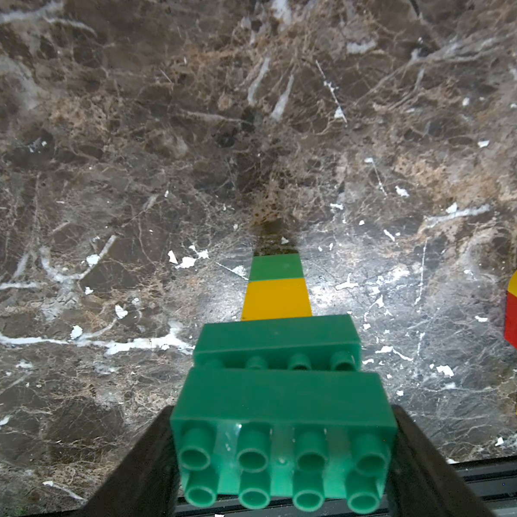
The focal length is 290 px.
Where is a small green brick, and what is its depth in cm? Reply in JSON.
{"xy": [270, 266], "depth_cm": 18.1}
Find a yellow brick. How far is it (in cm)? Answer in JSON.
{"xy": [275, 298], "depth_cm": 14.6}
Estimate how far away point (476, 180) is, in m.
0.182
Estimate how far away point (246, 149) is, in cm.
17.4
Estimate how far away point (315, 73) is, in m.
0.162
